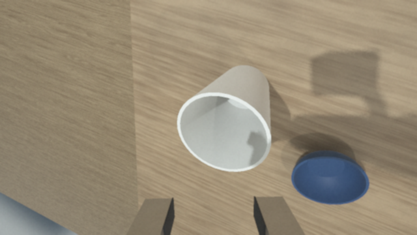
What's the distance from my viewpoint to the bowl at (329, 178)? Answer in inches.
11.7 inches.
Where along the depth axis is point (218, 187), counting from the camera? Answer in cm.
40.8 centimetres.
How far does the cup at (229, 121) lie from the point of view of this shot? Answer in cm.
26.8 centimetres.
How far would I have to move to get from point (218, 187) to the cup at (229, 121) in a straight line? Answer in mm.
192 millimetres.
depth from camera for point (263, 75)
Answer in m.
0.252 metres.
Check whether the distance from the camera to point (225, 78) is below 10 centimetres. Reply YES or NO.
NO.
